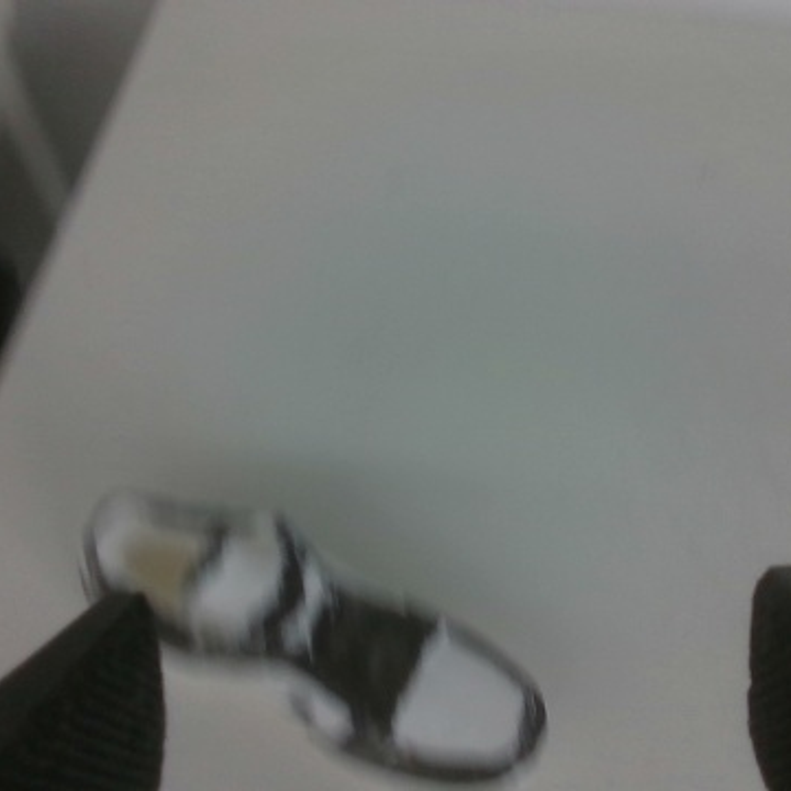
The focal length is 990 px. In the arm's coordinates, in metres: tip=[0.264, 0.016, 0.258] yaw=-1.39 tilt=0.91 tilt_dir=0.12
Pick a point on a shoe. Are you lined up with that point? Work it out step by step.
Shoe: at (308, 633)
Where the gripper would land if it went straight down: below the image
Error right in the image ≈ -0.032 m
Error up in the image ≈ 0.055 m
Image right, in the arm's axes = (cos(yaw), sin(yaw)) = (cos(-1.39), sin(-1.39)) = (0.180, -0.984)
Image up, in the arm's axes = (-sin(yaw), cos(yaw)) = (0.984, 0.180)
Move = error right * image right + error up * image up = -0.032 * (0.180, -0.984) + 0.055 * (0.984, 0.180) = (0.048, 0.041) m
Target = tip + move = (0.264, 0.016) + (0.048, 0.041) = (0.312, 0.057) m
Distance to move = sqrt(0.048^2 + 0.041^2) = 0.063 m
Lined up (within 0.02 m)? 0.063 >= 0.02, so no
